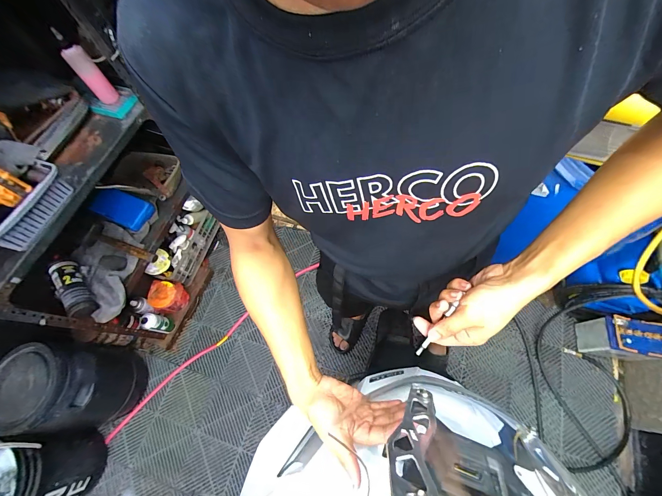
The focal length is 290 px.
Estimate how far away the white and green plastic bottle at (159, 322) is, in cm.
125.0
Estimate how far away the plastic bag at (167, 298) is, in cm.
130.8
